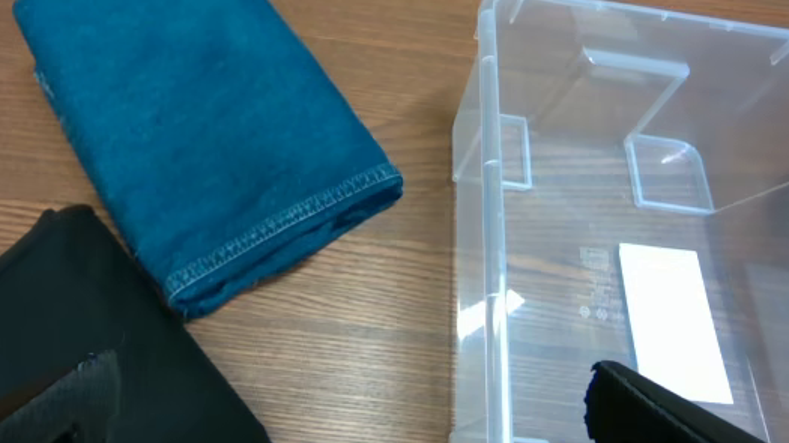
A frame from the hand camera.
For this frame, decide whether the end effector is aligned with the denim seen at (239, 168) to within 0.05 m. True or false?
False.
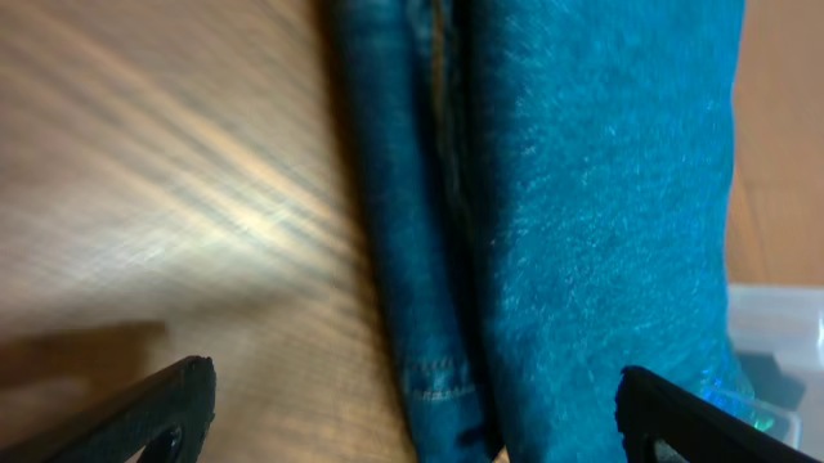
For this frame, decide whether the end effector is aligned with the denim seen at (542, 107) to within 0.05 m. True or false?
False.
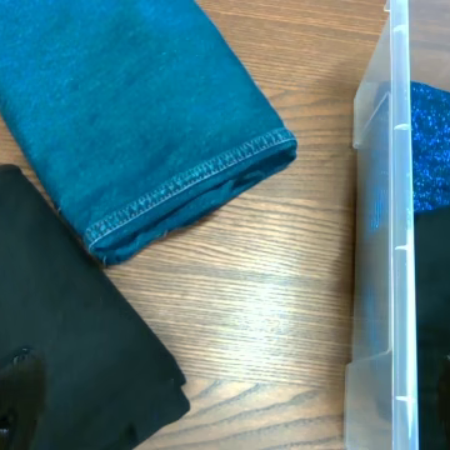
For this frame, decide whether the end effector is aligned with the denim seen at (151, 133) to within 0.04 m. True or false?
False.
